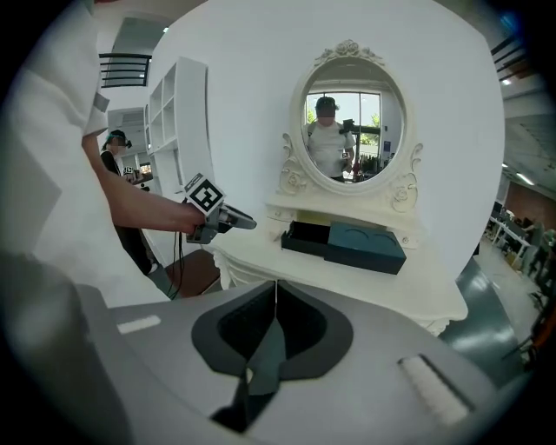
Prompt: From the camera, how far is the spot at pixel (395,242)?
Response: The depth is 34.5 cm.

Prompt: I'm trying to figure out if the spot at pixel (275,240) or the spot at pixel (396,259) is closer to the camera. Which?
Response: I'd say the spot at pixel (396,259).

Prompt: Please tell me the depth of the spot at pixel (305,208) as seen from the camera.
Response: I'd estimate 57.2 cm.

Prompt: I want to know how far the spot at pixel (224,186) is from the camera.
Response: It's roughly 101.5 cm from the lens.

Prompt: i need the depth for the spot at pixel (216,134)
Response: The depth is 84.5 cm.

Prompt: For this image, determine the depth of the spot at pixel (214,104).
Response: Depth: 74.6 cm.

Prompt: Quick check: how far is the spot at pixel (275,240) from the spot at pixel (396,259)?
Response: approx 41.7 cm

Prompt: If you measured straight from the spot at pixel (395,242) to the spot at pixel (224,186) with a ruler, what would you get?
Response: I get 112.1 cm.

